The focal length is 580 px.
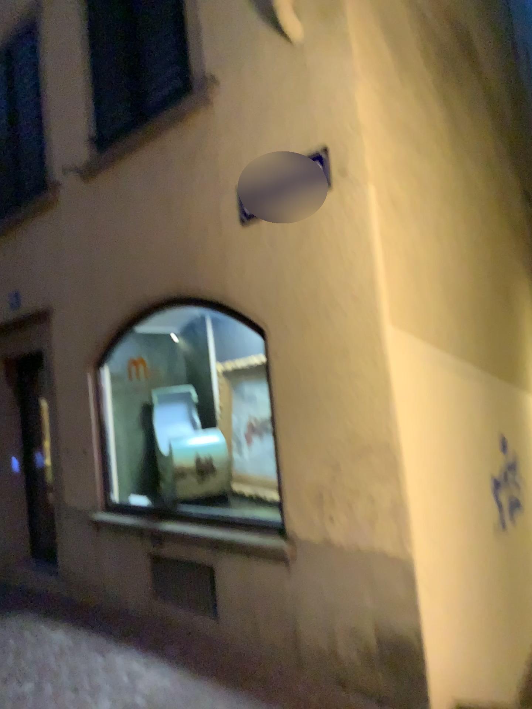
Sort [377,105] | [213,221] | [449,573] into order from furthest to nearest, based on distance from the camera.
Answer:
[213,221] > [449,573] > [377,105]

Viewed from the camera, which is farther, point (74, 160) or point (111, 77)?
point (74, 160)

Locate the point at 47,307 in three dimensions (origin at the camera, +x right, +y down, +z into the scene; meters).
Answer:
(-1.70, -0.31, 4.57)

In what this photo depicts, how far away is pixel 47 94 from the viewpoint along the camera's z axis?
4.48m

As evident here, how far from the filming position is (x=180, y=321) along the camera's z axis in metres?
3.92

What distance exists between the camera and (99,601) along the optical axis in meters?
4.26

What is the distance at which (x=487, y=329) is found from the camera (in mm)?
4340

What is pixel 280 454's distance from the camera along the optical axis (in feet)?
10.0

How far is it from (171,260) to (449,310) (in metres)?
1.76

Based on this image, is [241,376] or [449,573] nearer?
[449,573]

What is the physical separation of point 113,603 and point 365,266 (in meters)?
3.10

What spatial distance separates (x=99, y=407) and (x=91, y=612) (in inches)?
56.7

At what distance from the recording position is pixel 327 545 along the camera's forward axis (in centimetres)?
285

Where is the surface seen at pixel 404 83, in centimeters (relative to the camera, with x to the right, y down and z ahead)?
(83, -157, 348)

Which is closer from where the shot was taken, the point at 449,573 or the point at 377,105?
the point at 377,105

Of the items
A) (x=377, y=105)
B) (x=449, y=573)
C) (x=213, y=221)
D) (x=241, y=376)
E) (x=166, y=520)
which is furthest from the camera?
(x=241, y=376)

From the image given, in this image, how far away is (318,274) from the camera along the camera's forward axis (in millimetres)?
2854

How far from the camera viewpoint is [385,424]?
259 centimetres

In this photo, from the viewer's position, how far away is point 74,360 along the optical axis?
4488mm

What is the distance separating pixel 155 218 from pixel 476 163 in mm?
2431

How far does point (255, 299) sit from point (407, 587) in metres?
1.59

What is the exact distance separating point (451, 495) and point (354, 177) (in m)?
1.75

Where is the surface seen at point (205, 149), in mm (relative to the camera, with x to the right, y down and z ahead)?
(-351, -1160, 3434)
